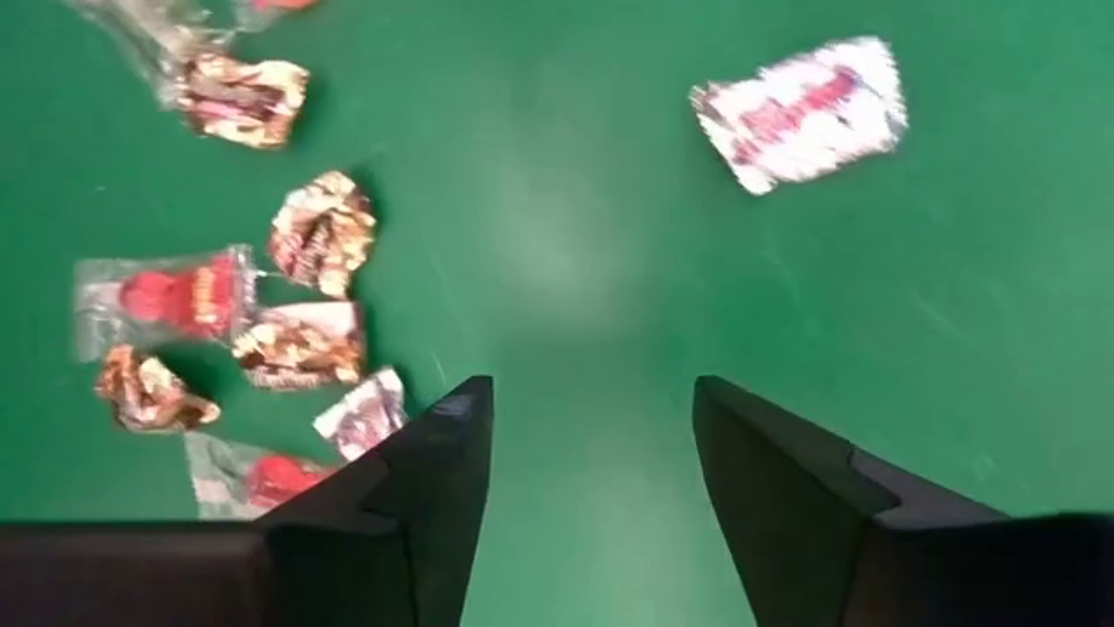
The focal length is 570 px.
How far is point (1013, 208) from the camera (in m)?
0.160
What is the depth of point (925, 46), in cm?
16.2
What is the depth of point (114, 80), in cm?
21.3
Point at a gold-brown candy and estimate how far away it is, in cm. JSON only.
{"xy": [157, 408], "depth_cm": 19.7}
